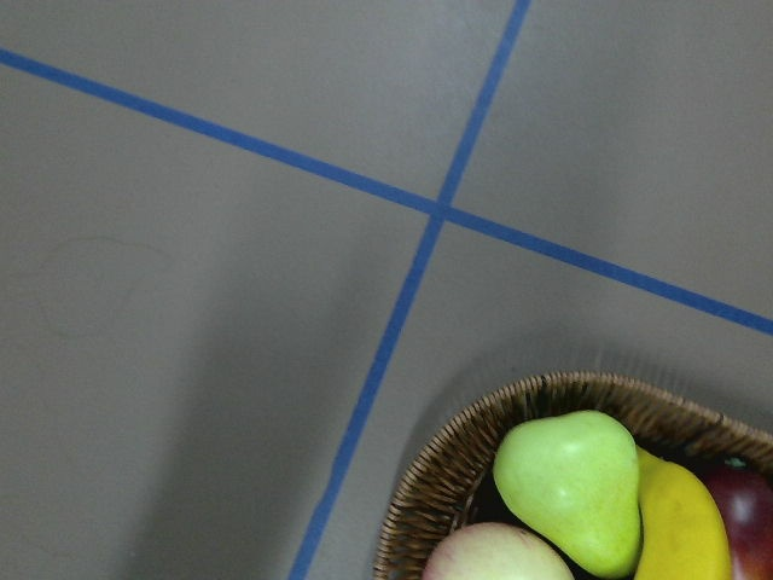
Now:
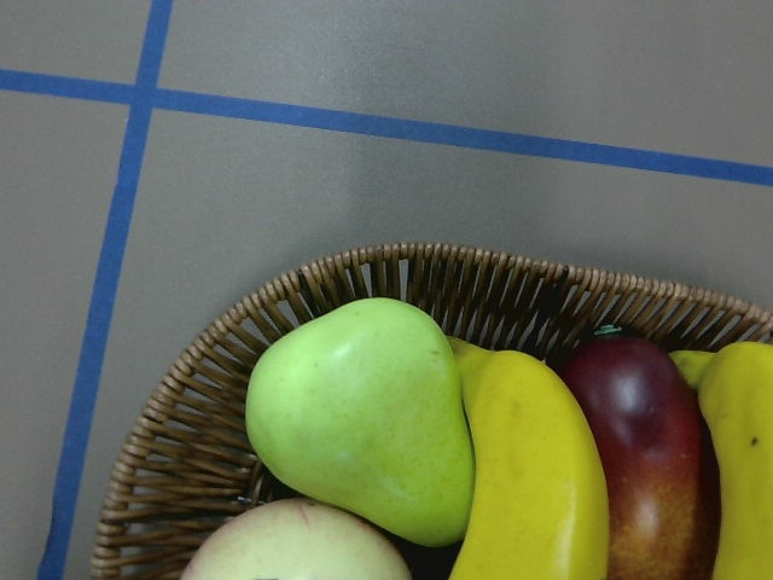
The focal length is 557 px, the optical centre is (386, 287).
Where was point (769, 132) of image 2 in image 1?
out of view
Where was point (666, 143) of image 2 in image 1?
out of view
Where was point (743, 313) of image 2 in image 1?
out of view
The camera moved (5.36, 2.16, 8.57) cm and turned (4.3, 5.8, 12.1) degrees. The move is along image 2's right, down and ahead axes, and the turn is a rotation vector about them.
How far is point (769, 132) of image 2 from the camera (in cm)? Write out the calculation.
Same point in image 1: out of view, so can't triangulate
Depth ≈ 27.8 cm
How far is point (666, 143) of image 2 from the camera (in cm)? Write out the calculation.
Same point in image 1: out of view, so can't triangulate
Depth ≈ 27.2 cm
